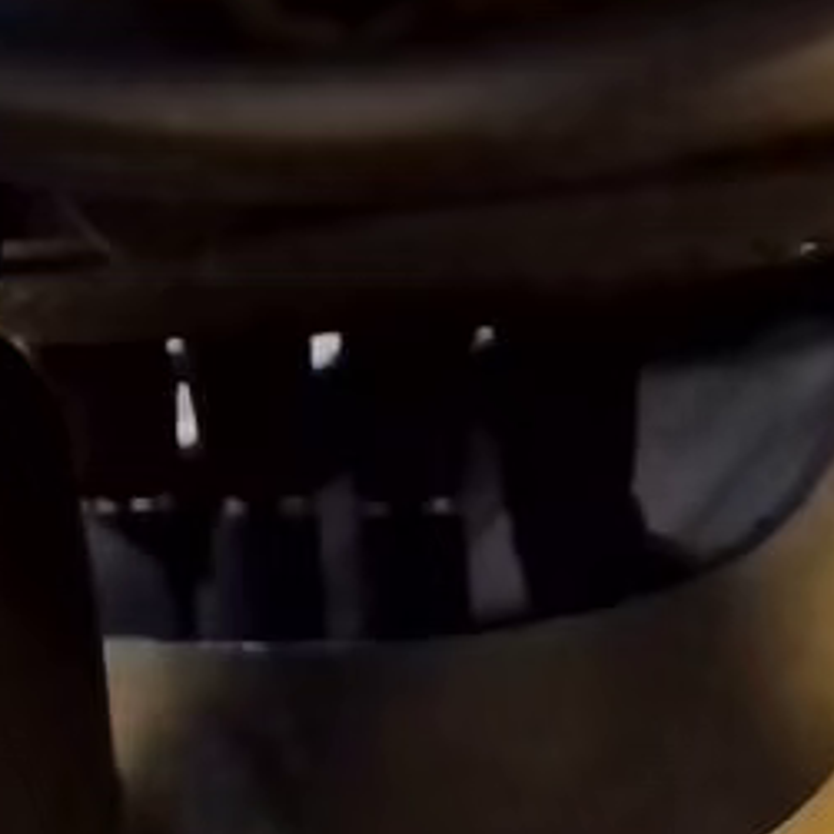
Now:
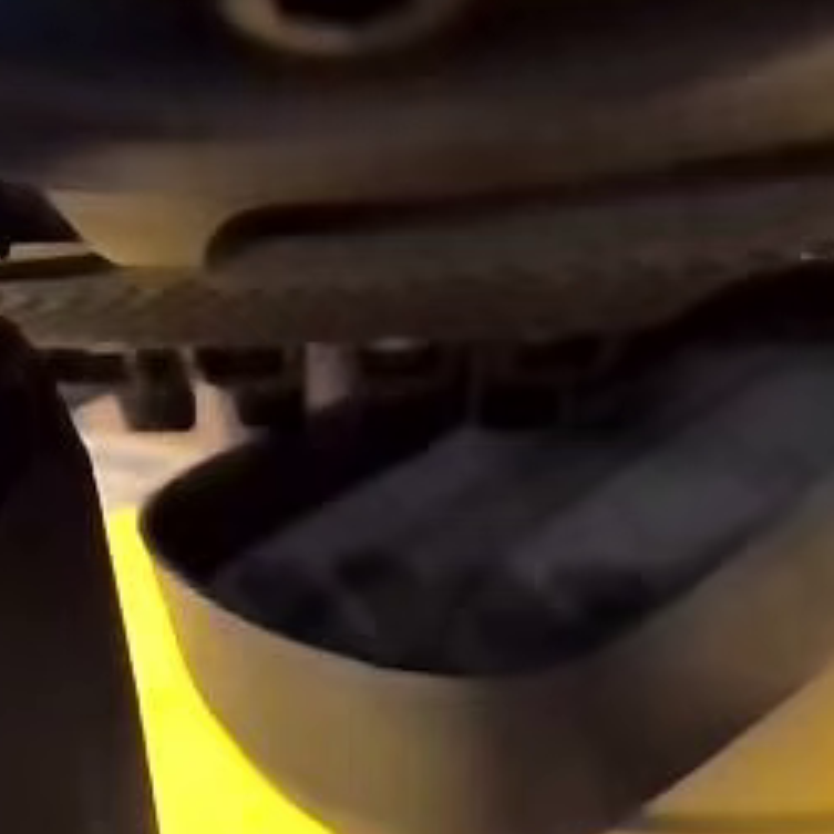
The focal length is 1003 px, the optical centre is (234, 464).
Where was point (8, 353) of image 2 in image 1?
on the gripper
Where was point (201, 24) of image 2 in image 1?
on the gripper
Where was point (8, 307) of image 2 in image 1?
on the gripper
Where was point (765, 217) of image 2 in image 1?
on the gripper
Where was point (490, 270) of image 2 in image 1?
on the gripper
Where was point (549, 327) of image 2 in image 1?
on the gripper
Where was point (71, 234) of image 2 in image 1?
on the gripper
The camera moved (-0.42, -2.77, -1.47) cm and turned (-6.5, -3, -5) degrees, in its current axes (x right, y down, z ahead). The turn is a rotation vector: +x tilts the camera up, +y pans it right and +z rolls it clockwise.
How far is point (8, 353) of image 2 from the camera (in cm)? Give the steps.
In image 1: it moves with the camera, so can't triangulate
Depth ≈ 7.3 cm
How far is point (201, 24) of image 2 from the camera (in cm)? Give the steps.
In image 1: it moves with the camera, so can't triangulate
Depth ≈ 4.9 cm
